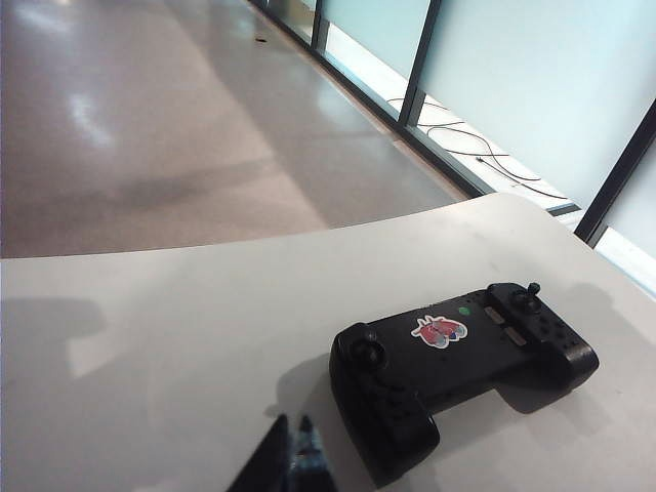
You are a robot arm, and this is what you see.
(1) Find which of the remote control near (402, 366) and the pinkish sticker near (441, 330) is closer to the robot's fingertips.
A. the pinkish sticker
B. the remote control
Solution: B
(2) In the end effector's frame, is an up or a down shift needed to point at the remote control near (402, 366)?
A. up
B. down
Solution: B
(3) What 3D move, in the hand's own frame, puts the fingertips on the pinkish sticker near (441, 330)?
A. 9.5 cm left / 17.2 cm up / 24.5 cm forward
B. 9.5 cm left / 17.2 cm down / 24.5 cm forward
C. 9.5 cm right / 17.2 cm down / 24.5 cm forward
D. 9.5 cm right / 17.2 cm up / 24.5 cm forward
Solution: C
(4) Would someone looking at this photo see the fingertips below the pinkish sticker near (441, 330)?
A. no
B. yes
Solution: B
